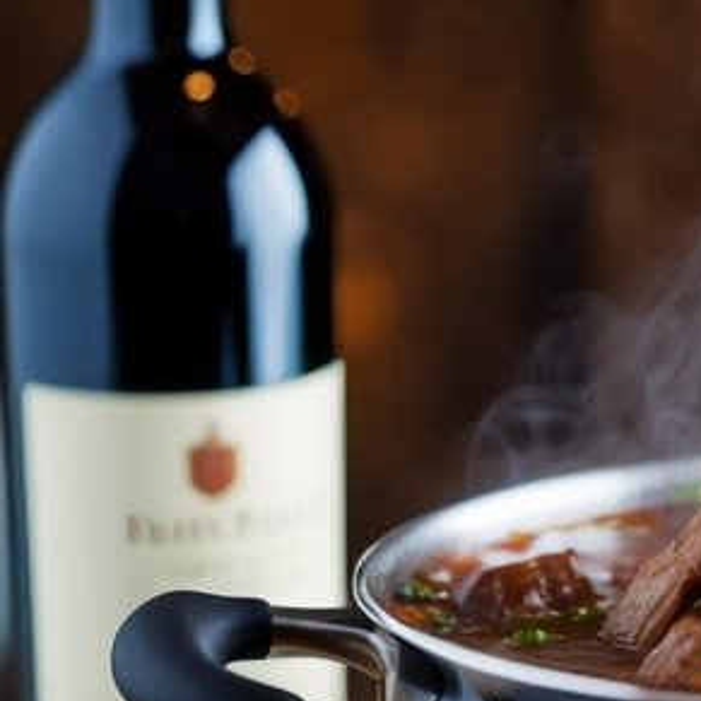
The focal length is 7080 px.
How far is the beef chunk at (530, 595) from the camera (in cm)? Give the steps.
Edges: (458, 607), (601, 596)
True span ≈ 2.9 cm
Apparent span = √((601 - 458)² + (607 - 596)²) = 143 px
Distance = focal length · true span / apparent span = 7080 · 2.9 / 143 = 143.6 cm
